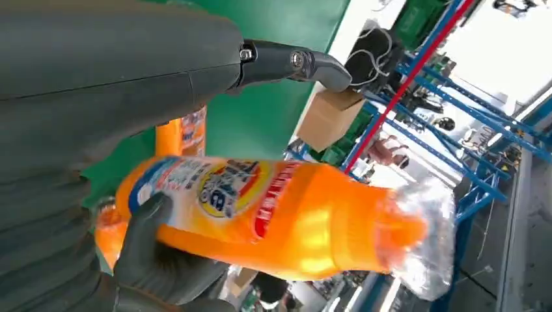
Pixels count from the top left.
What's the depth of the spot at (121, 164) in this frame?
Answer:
About 47.7 cm.
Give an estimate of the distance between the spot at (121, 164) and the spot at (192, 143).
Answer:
About 12.9 cm.
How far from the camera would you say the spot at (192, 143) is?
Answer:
About 47.3 cm.
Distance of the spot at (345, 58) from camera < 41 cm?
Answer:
No.
